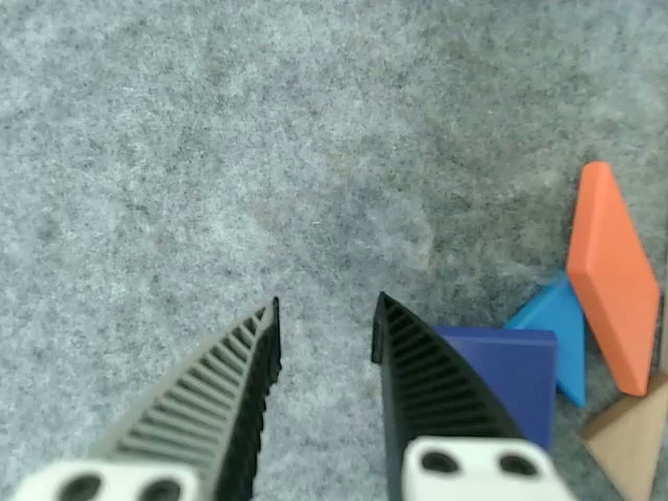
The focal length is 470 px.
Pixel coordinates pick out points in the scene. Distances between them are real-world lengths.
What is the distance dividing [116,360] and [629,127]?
0.183m

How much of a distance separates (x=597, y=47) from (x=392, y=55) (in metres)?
0.067

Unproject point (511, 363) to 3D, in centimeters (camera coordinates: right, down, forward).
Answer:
(5.1, 3.2, 12.8)

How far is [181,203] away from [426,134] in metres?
0.081

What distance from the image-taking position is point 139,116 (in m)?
0.148

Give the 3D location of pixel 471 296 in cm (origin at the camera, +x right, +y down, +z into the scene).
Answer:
(4.8, 1.7, 15.5)

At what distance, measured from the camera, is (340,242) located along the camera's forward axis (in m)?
0.152

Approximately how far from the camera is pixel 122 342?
0.152m

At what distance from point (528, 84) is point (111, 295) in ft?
0.491

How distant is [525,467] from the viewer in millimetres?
74

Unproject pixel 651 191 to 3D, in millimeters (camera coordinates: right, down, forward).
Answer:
(109, -18, 157)

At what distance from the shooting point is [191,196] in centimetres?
15.0

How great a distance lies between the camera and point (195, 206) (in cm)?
15.0

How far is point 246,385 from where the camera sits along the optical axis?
9.3cm

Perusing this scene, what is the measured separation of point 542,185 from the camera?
15.5cm

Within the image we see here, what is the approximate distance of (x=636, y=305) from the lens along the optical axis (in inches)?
5.38

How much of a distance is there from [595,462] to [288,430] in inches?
4.00

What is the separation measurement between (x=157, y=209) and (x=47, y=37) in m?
0.062
